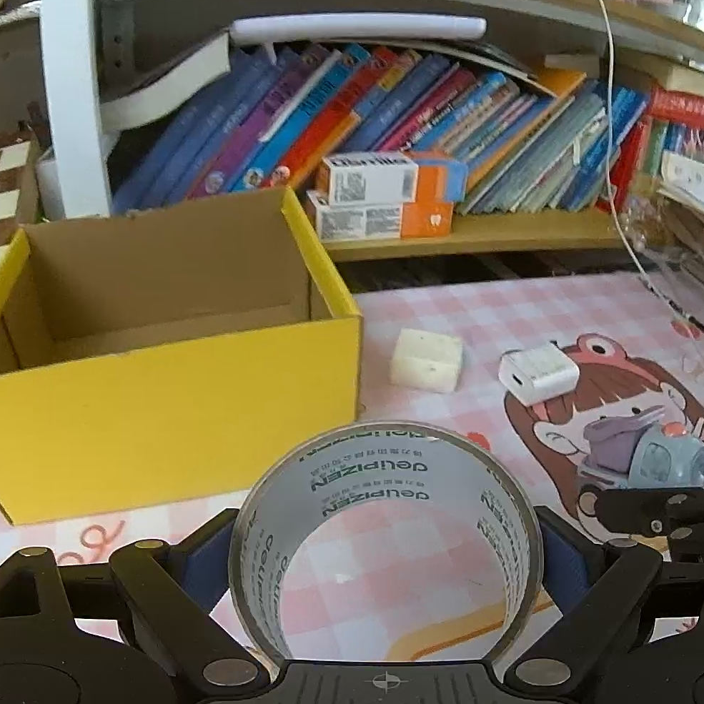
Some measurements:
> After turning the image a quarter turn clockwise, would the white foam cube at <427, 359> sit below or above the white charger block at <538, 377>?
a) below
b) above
b) above
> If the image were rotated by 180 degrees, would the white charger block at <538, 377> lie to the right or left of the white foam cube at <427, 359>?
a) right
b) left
b) left
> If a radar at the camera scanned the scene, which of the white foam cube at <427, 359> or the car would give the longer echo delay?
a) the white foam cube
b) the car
a) the white foam cube
